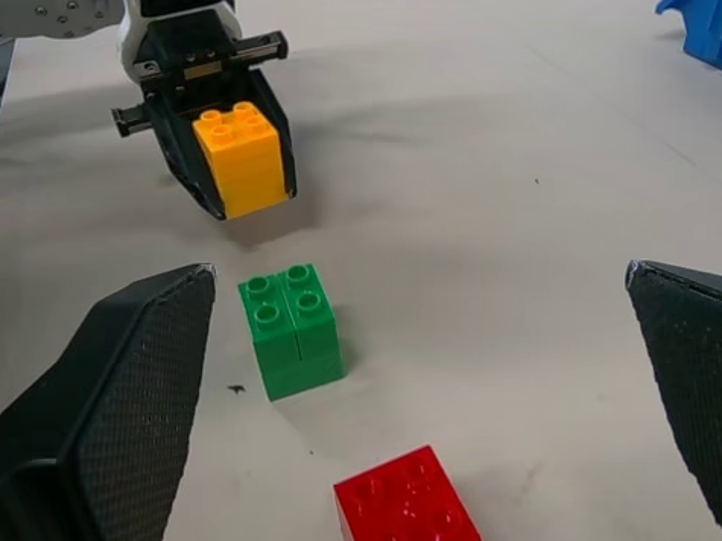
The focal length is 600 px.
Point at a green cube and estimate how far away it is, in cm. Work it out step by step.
Location: (309, 307)
Opposite edges: (299, 264), (322, 354)
Size in pixels = √((322 − 299)² + (354 − 264)²) = 93 px
Physical size ≈ 3.6 cm
Distance = focal length × physical size ÷ size in pixels = 600 × 3.6 ÷ 93 = 23.2 cm
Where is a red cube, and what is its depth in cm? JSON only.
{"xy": [408, 528], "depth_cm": 16.2}
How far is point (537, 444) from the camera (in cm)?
20.9
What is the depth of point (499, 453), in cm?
20.8
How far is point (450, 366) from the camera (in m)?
0.237
